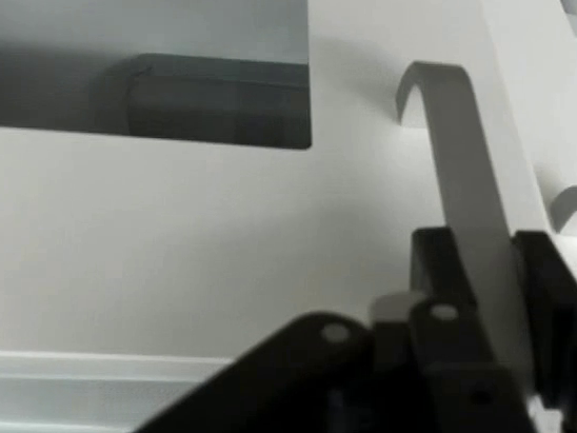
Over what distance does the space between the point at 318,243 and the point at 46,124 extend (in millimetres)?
341

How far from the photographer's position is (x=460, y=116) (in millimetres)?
192

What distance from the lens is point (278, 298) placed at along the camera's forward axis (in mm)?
183

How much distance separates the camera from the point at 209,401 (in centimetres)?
10.5

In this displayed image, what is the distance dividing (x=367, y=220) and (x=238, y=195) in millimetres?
34

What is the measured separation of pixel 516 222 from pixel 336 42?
0.287ft

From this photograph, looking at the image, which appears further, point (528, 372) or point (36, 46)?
point (36, 46)

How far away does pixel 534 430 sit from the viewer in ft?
0.299

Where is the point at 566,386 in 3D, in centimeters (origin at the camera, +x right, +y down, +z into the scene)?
(5.0, 3.0, 13.6)

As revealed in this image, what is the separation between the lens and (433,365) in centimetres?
10.6

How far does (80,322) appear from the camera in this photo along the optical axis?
173 millimetres

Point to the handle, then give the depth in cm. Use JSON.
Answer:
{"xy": [452, 130], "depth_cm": 18.9}

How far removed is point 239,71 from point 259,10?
0.123 ft

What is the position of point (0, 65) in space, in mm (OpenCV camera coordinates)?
(-165, -87, 457)

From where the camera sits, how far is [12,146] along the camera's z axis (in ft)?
0.655

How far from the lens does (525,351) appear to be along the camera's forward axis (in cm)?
14.5

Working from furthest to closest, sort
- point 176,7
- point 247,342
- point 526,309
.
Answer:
1. point 176,7
2. point 247,342
3. point 526,309

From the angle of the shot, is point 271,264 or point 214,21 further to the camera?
point 214,21
